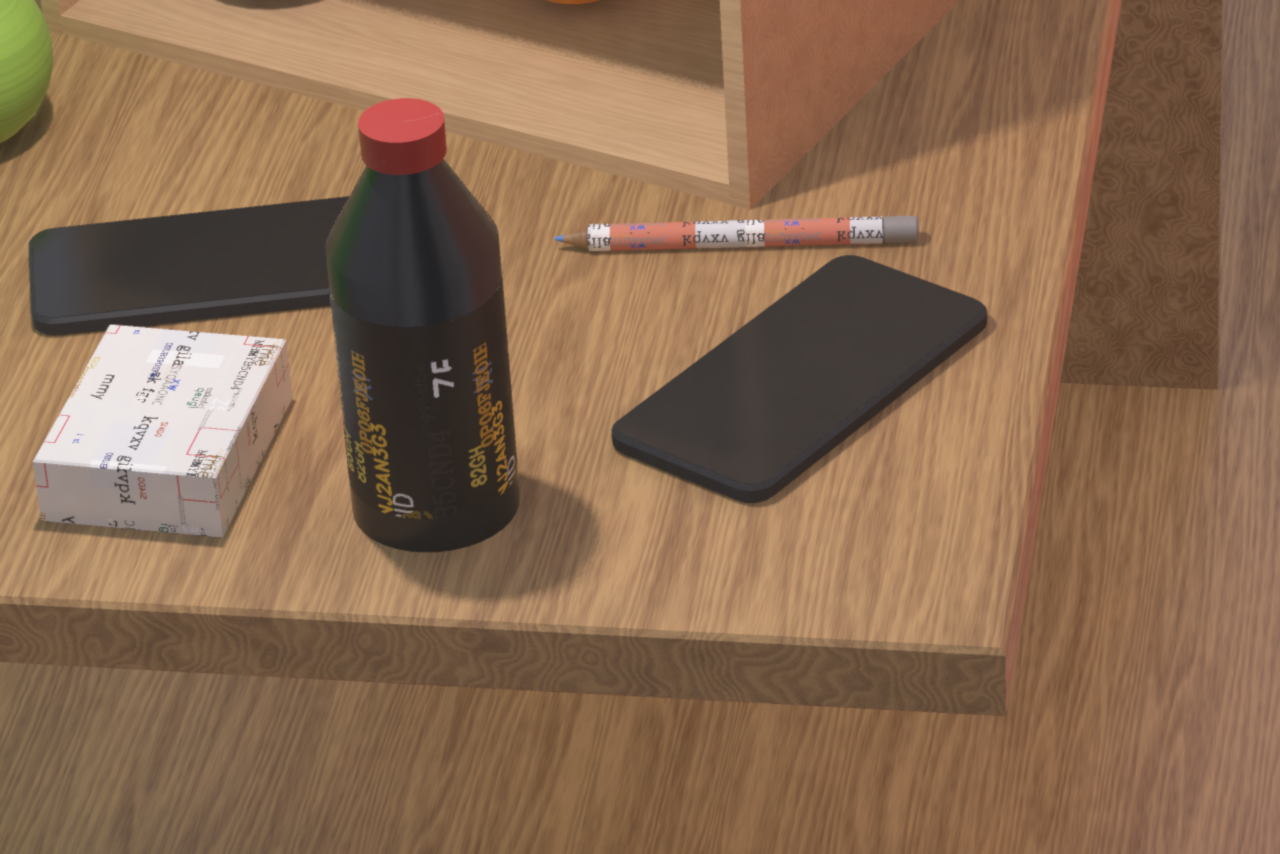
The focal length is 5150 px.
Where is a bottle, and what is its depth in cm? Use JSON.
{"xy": [421, 342], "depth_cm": 180.1}
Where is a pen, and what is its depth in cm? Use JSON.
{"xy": [745, 233], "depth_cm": 200.3}
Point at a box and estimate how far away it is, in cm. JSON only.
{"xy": [163, 431], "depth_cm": 187.5}
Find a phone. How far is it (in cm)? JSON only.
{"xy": [181, 267], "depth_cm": 200.4}
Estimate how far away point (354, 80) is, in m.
2.115
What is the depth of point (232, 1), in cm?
217.5
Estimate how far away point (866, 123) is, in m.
2.083
